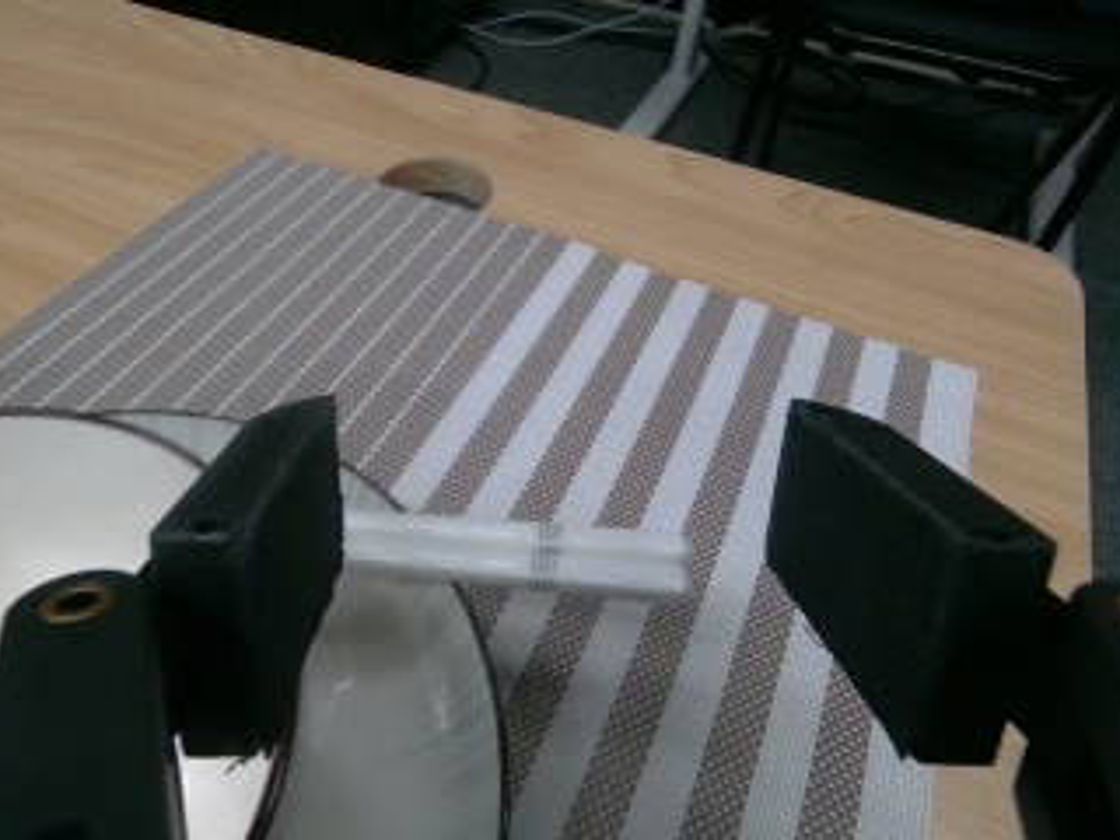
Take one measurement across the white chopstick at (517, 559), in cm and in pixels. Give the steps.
Real size ≈ 1.4 cm
Edges: (515, 585), (520, 523)
Size in pixels = √((520 - 515)² + (585 - 523)²) = 62 px
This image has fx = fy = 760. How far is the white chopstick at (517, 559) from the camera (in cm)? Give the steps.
Depth = focal length × real size / size in pixels = 760 × 1.4 / 62 = 17.2 cm
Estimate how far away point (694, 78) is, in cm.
165.8
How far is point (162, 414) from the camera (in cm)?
19.2
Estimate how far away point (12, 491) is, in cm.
14.1
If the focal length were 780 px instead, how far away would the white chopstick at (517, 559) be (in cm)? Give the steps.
Depth = focal length × real size / size in pixels = 780 × 1.4 / 62 = 17.6 cm
